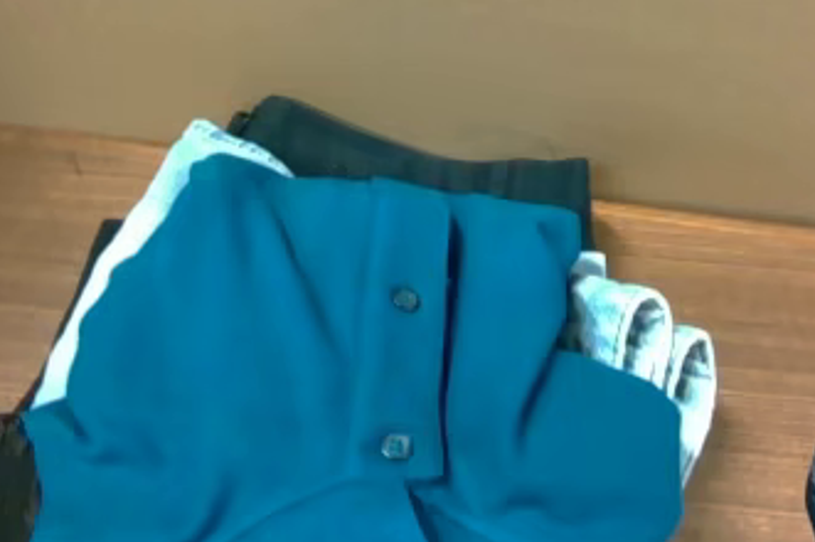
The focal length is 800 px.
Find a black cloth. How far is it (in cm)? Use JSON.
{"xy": [321, 146], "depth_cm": 45.9}
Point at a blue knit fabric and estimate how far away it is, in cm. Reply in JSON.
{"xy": [227, 503], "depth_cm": 27.0}
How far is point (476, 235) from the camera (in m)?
0.343
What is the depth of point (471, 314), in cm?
31.6
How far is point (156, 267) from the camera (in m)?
0.316
